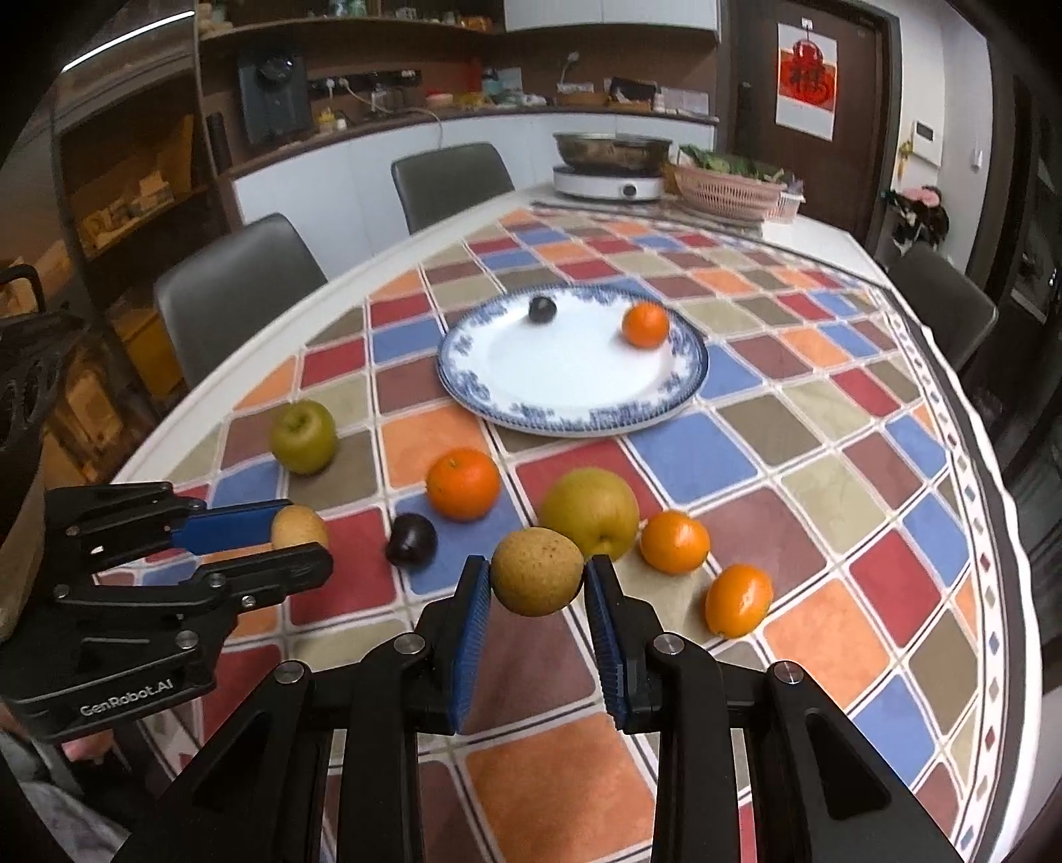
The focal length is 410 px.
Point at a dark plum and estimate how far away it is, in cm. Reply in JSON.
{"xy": [412, 540], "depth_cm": 19.2}
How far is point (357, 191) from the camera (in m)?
0.923
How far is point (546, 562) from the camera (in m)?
0.106
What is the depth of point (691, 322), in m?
0.362
